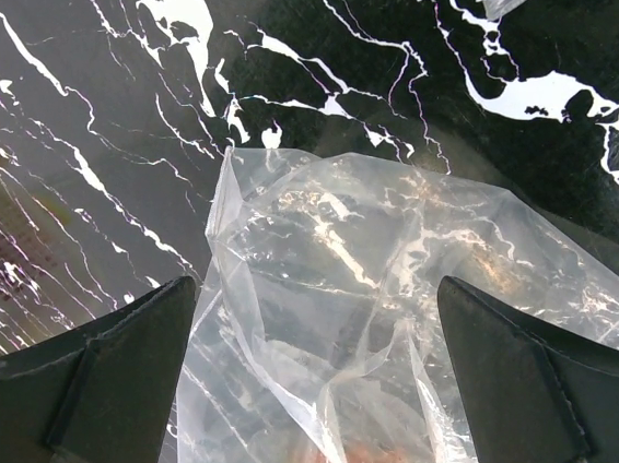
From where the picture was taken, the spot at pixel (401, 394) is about 208 millimeters away.
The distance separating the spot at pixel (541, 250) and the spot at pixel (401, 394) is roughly 99 millimeters.
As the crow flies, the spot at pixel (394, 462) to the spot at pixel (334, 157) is 157 millimeters.
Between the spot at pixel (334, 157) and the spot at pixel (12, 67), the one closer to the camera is the spot at pixel (334, 157).
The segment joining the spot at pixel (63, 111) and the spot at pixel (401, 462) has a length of 264 millimeters.
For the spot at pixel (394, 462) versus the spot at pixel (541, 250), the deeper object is the spot at pixel (394, 462).
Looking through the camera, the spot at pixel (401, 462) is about 216 millimeters away.
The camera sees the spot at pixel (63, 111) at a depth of 243 millimeters.
